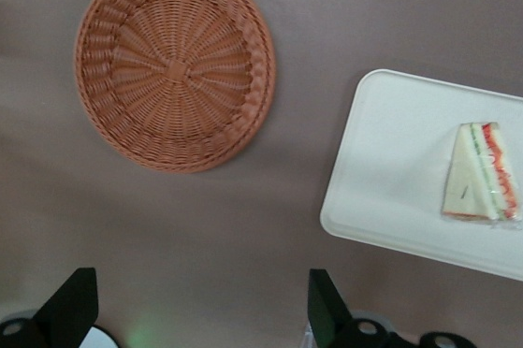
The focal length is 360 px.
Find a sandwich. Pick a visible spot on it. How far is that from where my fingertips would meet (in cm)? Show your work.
Where the fingertips would meet: at (205, 274), depth ~ 16.3 cm
Sandwich: at (481, 186), depth ~ 48.6 cm
Forward = object depth - fingertip depth = 48.6 - 16.3 = 32.3 cm
Right of the fingertips ~ 34.7 cm
Down from the fingertips ~ -1.4 cm
Distance = sqrt(forward**2 + right**2 + down**2) = sqrt(32.3**2 + 34.7**2 + (-1.4)**2) = 47.4 cm
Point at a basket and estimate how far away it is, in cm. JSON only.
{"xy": [177, 77], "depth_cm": 55.0}
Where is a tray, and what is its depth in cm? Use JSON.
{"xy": [399, 172], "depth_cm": 55.2}
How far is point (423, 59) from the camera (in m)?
0.510
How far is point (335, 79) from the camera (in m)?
0.533
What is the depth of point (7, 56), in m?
0.596
